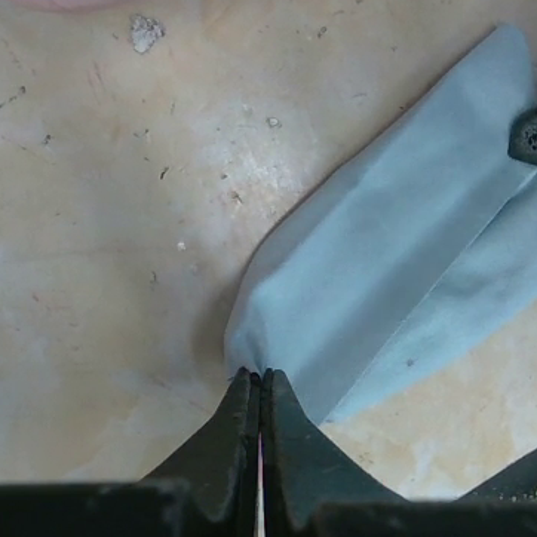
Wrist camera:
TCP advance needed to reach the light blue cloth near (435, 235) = 1.8 in
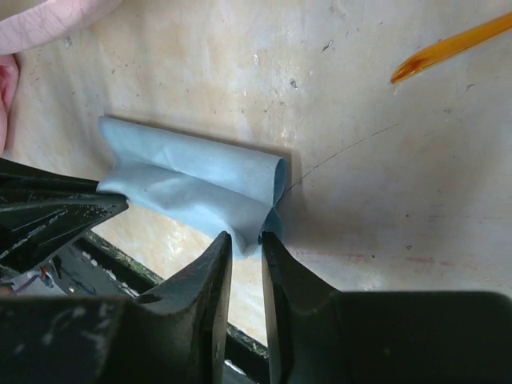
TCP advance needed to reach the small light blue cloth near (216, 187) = 0.8 in
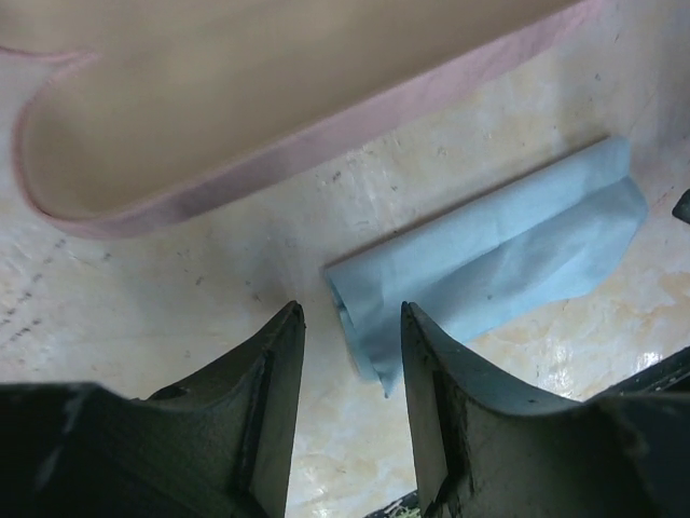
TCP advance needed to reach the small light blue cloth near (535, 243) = 1.4 in
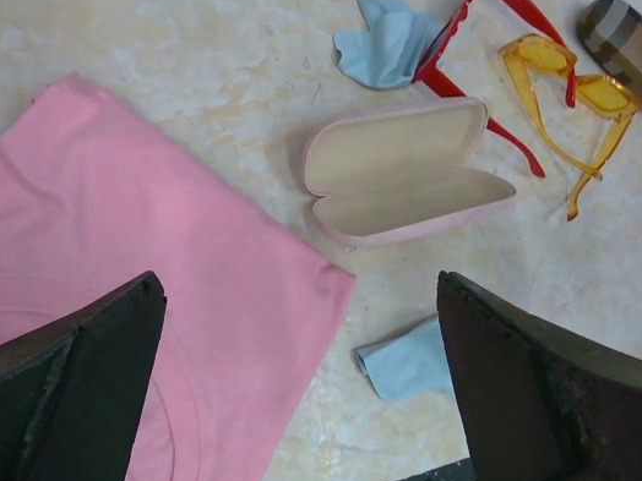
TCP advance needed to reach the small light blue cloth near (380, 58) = 10.4 in
